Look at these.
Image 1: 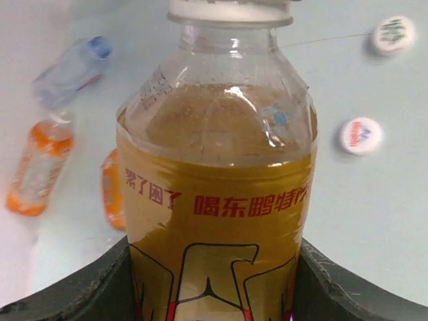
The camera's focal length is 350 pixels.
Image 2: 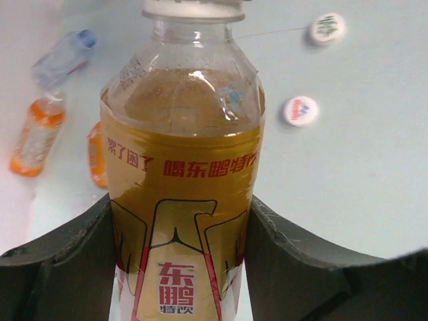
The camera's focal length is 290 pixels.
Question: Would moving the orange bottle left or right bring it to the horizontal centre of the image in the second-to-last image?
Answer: right

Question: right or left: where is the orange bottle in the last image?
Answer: left

